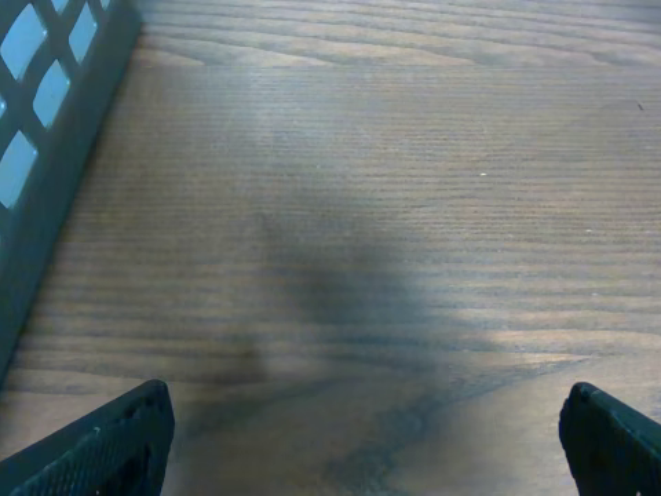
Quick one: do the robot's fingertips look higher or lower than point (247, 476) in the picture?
higher

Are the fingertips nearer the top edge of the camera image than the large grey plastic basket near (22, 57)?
no

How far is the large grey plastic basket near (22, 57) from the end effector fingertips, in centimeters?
15.6cm

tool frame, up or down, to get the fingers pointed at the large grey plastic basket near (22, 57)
up

